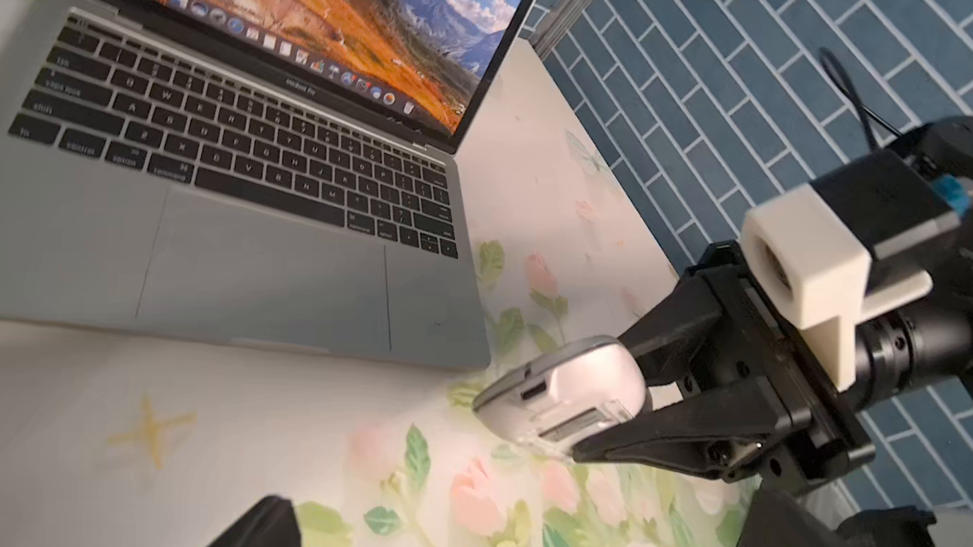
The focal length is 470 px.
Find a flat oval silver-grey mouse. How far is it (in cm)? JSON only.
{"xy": [556, 393], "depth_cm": 17.4}
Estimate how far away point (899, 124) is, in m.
0.574
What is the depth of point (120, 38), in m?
0.308
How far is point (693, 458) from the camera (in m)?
0.200
